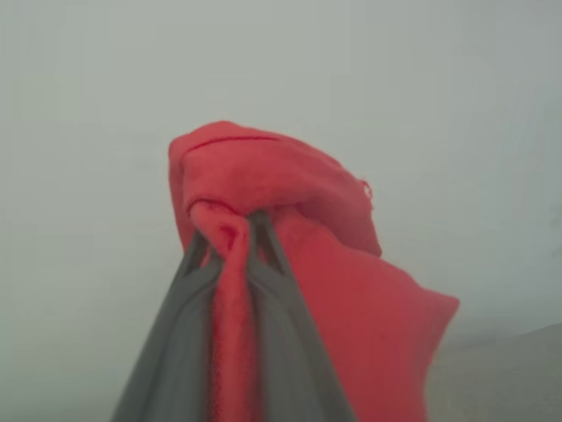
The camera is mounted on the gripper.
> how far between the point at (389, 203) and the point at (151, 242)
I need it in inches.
roughly 13.4 in
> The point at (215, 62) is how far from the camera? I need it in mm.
The point at (215, 62) sits about 407 mm away.
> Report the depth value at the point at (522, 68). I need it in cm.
56.2 cm or so.
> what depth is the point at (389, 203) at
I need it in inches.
22.0 in, roughly.
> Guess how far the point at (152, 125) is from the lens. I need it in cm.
It's roughly 40.5 cm from the lens.
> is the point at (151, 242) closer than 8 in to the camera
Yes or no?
no
